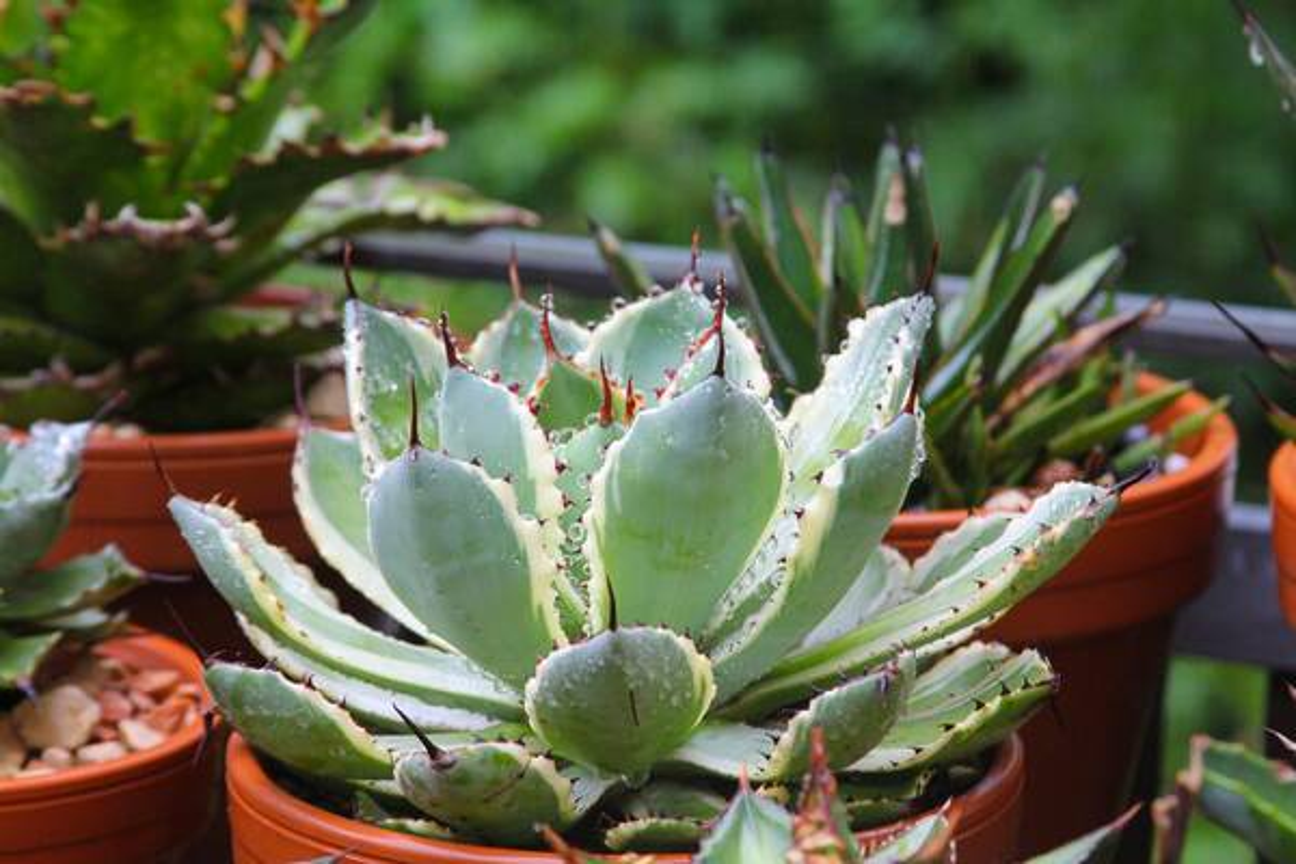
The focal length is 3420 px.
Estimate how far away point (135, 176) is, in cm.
102.1
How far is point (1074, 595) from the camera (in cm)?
91.9
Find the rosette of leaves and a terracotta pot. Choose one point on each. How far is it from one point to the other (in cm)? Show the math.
Rosette of leaves: at (625, 579), depth ≈ 74.1 cm
Terracotta pot: at (1109, 627), depth ≈ 92.9 cm
Offset across the image ≈ 13.2 cm
Depth offset = 92.9 − 74.1 = 18.8 cm
Distance = √(offset across the image² + depth offset²) = √(13.2² + 18.8²) = 23.0 cm
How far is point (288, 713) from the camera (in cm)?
73.5
